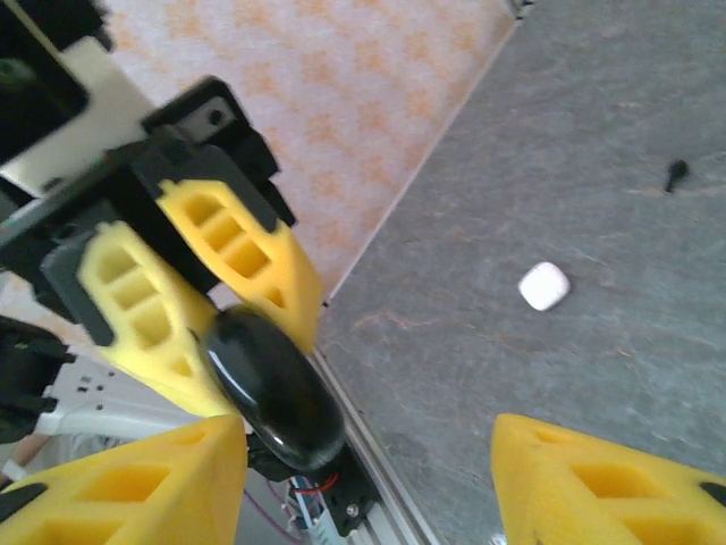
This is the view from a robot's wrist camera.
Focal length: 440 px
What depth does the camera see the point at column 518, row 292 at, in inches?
19.3 inches

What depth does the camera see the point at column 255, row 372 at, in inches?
4.0 inches

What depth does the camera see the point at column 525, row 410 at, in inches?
16.7 inches

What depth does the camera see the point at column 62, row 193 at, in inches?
5.6 inches

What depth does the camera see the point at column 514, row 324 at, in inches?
18.8 inches

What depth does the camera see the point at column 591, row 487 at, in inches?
2.8 inches

